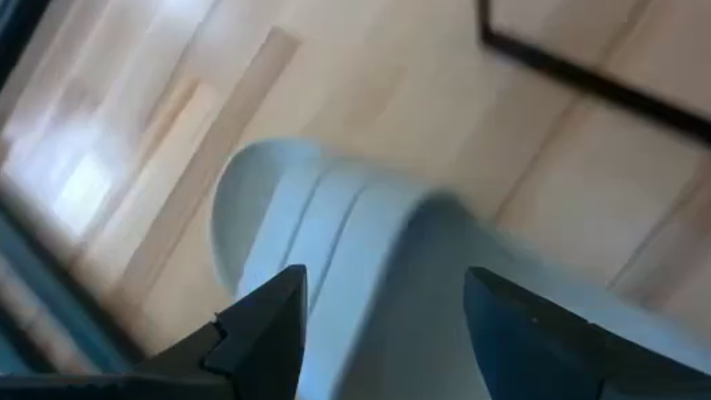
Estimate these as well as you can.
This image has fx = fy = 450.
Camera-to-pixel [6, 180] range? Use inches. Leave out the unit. 12.7
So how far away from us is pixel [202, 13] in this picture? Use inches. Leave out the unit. 11.3
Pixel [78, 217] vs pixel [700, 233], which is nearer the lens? pixel [700, 233]
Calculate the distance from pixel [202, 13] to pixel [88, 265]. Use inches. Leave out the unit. 7.2
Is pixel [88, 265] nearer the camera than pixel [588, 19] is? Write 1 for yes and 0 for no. 0
